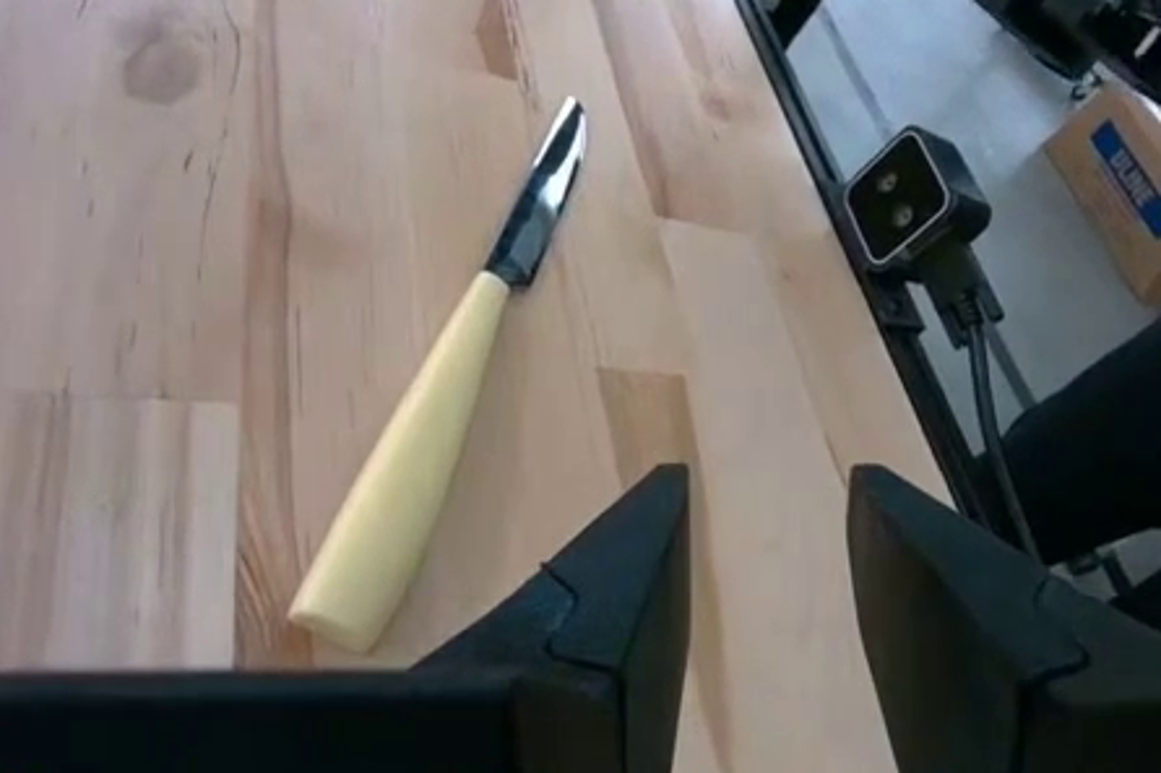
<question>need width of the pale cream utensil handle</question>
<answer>17 mm</answer>
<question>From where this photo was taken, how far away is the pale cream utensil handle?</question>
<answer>173 mm</answer>
